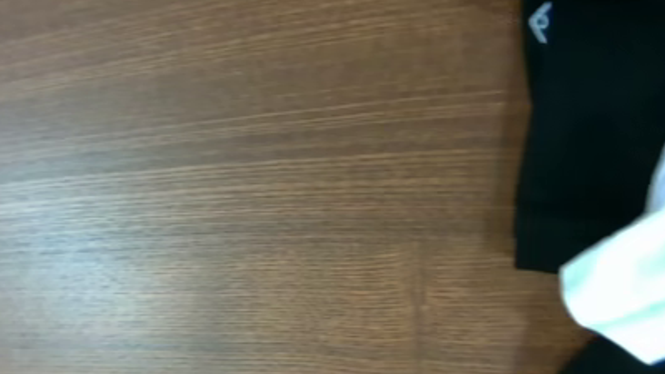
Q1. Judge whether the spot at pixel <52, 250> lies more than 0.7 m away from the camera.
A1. No

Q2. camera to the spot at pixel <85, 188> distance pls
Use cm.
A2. It's 30.1 cm away.

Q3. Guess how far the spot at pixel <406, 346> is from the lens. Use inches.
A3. 10.2 in or so.

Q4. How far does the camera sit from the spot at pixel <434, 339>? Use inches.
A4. About 10.1 in.

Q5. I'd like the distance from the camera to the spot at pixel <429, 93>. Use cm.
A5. That's 27.5 cm.

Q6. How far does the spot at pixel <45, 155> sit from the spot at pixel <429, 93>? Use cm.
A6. Around 22.4 cm.

